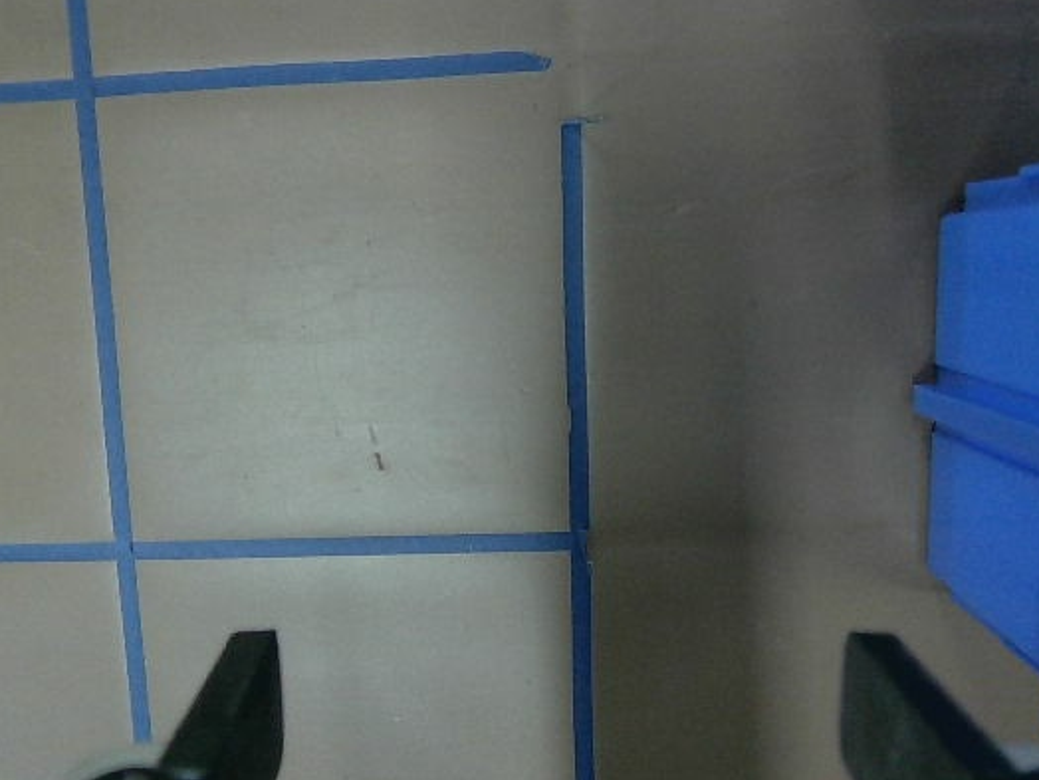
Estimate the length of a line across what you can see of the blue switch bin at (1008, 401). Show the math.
True size ≈ 19.5 cm
Opposite edges: (1004, 179), (1004, 640)
Size in pixels = 640 − 179 = 461 px
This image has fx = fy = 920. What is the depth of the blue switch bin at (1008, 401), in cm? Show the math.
Depth = focal length × true size / size in pixels = 920 × 19.5 / 461 = 38.9 cm
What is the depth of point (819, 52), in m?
0.43
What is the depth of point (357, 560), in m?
0.48
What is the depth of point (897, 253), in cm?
44.0
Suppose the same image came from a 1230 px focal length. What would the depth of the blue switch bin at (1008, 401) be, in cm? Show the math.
Depth = focal length × true size / size in pixels = 1230 × 19.5 / 461 = 52.0 cm
